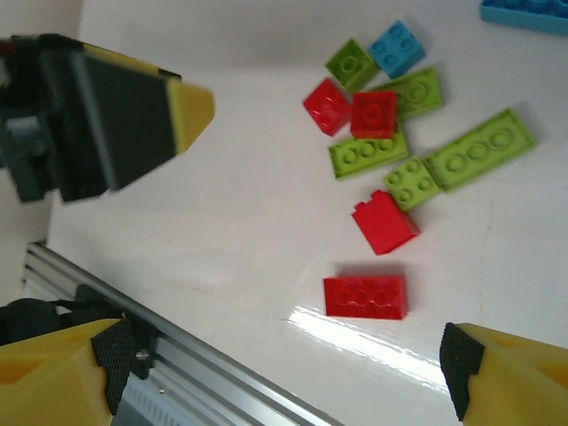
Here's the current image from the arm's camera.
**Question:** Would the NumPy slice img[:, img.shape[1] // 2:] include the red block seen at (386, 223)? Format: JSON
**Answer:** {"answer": "yes"}

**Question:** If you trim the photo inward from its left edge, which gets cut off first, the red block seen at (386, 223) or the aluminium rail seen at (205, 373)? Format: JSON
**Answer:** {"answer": "the aluminium rail"}

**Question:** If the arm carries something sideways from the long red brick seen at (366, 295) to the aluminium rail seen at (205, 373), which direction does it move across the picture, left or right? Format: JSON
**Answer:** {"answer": "left"}

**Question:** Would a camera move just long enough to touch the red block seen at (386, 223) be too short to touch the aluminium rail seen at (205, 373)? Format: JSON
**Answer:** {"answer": "yes"}

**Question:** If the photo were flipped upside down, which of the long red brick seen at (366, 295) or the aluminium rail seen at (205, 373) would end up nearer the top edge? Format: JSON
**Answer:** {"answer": "the aluminium rail"}

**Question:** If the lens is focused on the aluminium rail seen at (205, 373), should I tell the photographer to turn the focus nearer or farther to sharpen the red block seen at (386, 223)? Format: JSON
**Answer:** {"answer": "nearer"}

